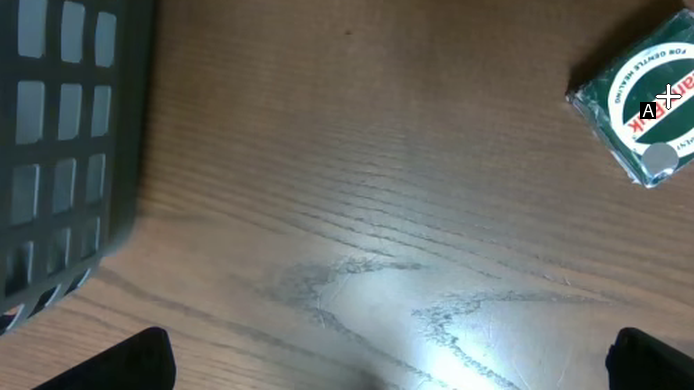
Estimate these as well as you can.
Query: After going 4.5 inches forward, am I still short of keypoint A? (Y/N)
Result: Y.
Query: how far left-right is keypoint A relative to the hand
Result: Right 5.4 inches.
